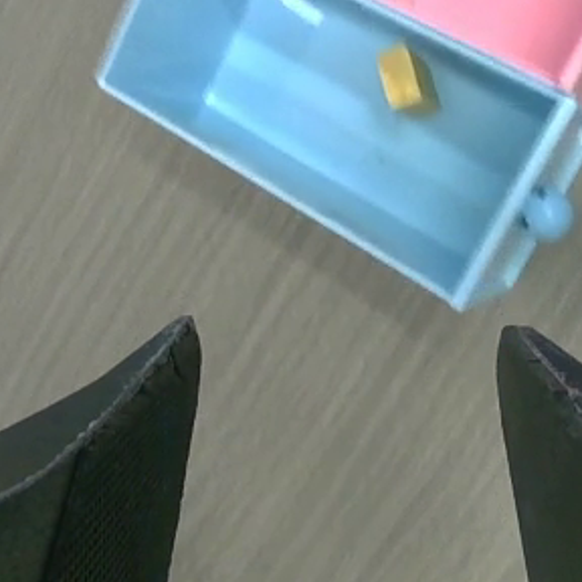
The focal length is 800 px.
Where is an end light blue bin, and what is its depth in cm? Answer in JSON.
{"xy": [239, 51], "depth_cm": 36.1}
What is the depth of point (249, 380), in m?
0.359
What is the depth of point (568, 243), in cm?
31.4
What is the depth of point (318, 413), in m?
0.348
